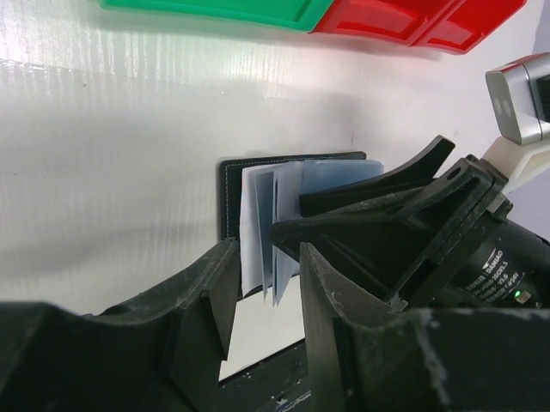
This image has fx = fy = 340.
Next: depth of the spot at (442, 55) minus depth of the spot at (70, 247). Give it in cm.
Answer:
20.6 centimeters.
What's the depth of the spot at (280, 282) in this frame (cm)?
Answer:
26.2 centimeters.
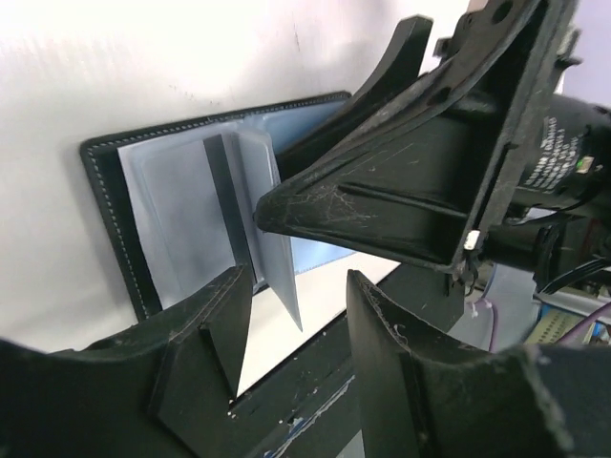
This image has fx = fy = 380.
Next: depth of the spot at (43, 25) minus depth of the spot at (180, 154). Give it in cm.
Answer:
-3.8 centimeters.
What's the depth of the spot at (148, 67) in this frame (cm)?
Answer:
15.4 centimeters.
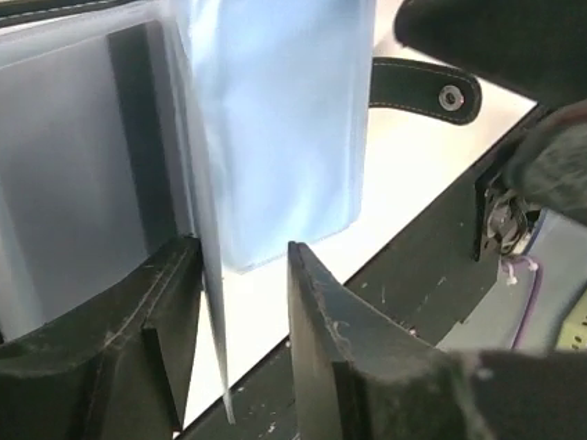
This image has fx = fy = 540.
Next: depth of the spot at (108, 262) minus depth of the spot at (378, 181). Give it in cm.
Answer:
-11.6 centimeters.
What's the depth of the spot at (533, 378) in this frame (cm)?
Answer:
3.4 centimeters.
